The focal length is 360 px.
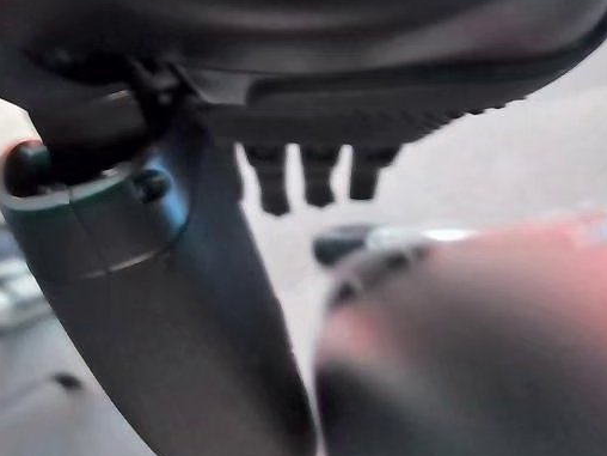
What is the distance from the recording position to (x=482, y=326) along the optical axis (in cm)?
10.7

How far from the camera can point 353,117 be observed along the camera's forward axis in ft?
0.221

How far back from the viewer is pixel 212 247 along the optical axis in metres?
0.103

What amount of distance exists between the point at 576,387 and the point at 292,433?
0.085m

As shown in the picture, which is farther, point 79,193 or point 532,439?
point 532,439

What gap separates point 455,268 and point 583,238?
0.125ft

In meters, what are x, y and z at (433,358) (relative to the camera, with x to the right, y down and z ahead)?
(0.040, 0.040, 0.110)

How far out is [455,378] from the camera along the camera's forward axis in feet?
0.341

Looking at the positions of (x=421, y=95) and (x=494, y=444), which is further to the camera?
(x=494, y=444)

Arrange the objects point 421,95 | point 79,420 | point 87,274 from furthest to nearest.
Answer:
point 79,420
point 87,274
point 421,95

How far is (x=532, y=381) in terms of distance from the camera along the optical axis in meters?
0.095

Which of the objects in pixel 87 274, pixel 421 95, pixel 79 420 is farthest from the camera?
pixel 79 420

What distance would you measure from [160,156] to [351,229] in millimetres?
522

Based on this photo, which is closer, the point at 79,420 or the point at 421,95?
the point at 421,95

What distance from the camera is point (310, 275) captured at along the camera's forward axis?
1.868 ft

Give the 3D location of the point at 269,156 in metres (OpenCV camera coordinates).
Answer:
(-0.012, -0.024, 0.125)

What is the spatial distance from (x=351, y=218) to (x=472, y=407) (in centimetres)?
51.5

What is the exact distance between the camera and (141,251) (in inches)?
2.92

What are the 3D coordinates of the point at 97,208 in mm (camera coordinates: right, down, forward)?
(-39, -4, 66)

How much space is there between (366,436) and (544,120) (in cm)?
70.6

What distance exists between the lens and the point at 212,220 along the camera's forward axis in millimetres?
97

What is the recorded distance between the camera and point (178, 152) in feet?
0.238

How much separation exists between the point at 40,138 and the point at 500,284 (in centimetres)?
12.3
